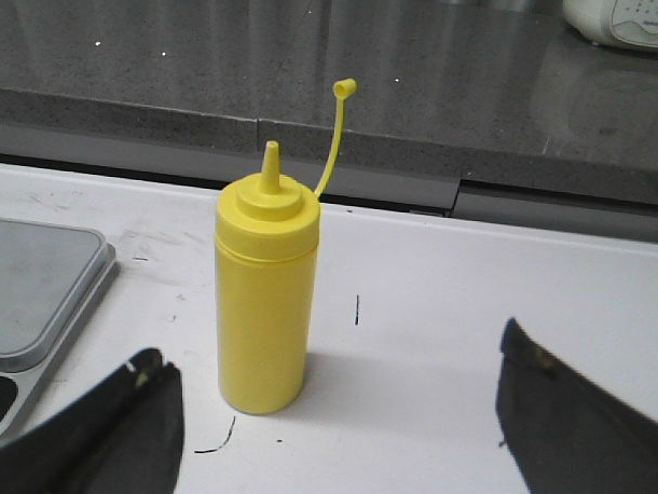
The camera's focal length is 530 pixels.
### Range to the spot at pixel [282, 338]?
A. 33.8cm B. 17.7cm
A

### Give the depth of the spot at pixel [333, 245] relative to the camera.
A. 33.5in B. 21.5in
B

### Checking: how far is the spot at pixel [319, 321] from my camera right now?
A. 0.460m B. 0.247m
A

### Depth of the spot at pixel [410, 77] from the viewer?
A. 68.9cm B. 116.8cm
A

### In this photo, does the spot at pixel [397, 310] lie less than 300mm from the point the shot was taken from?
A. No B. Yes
A

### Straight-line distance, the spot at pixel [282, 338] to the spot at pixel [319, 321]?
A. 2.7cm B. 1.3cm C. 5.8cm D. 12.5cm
D

